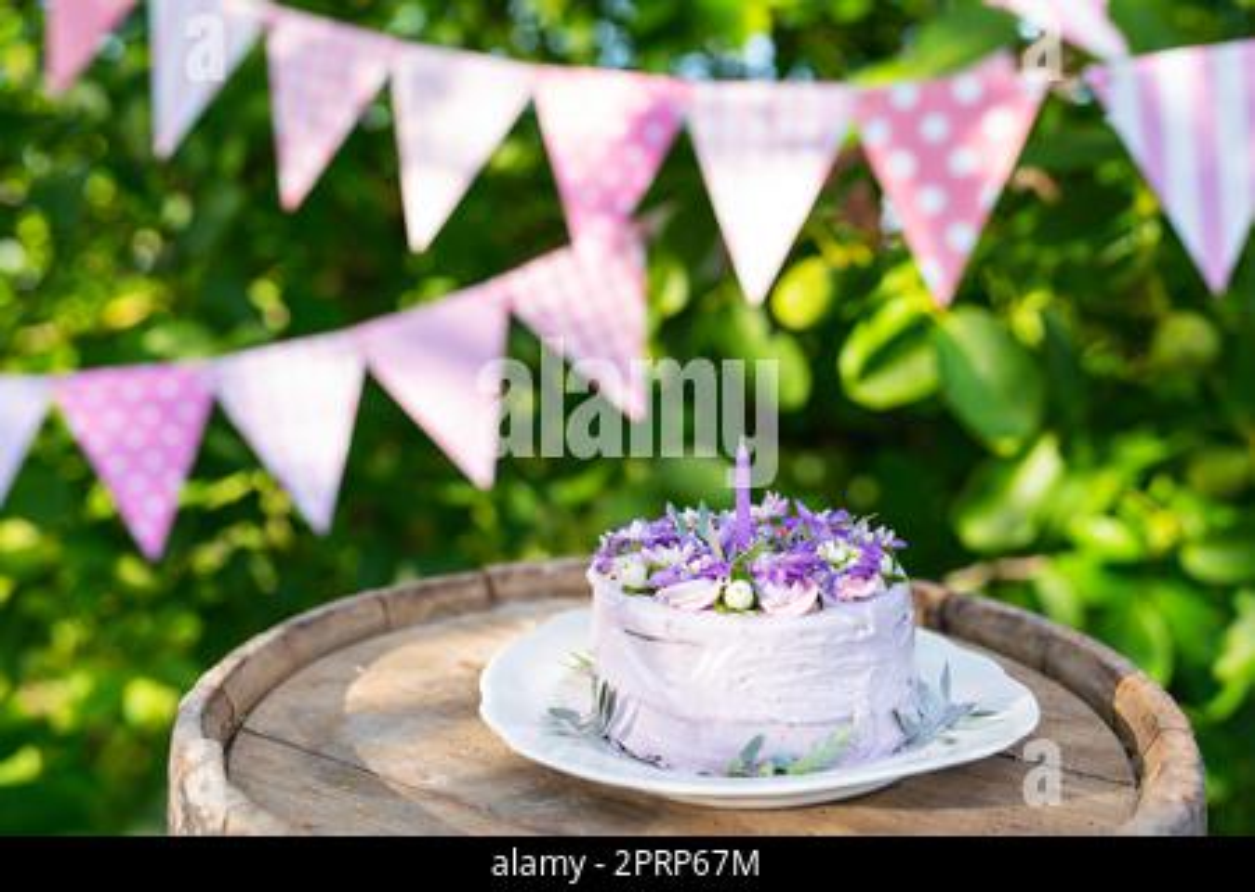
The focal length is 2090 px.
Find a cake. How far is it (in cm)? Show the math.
Location: (754, 639)
Edges: (592, 628), (913, 648)
Span in the image = √((913 - 592)² + (648 - 628)²) = 322 px
Physical span ≈ 16.4 cm
Distance = focal length × physical span / span in the image = 2090 × 16.4 / 322 = 106.4 cm
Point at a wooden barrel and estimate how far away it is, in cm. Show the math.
Location: (447, 770)
Edges: (179, 720), (1192, 745)
Span in the image = √((1192 - 179)² + (745 - 720)²) = 1013 px
Physical span ≈ 54.3 cm
Distance = focal length × physical span / span in the image = 2090 × 54.3 / 1013 = 112.0 cm
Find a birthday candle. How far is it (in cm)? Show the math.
Location: (743, 497)
Edges: (743, 441), (743, 547)
Span in the image = 547 - 441 = 106 px
Physical span ≈ 5.6 cm
Distance = focal length × physical span / span in the image = 2090 × 5.6 / 106 = 110.4 cm
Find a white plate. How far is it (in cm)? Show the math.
Location: (603, 762)
Edges: (481, 712), (1027, 734)
Span in the image = √((1027 - 481)² + (734 - 712)²) = 546 px
Physical span ≈ 29.2 cm
Distance = focal length × physical span / span in the image = 2090 × 29.2 / 546 = 111.8 cm
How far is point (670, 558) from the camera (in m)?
1.087
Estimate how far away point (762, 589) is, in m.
1.059
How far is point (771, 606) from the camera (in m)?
1.054
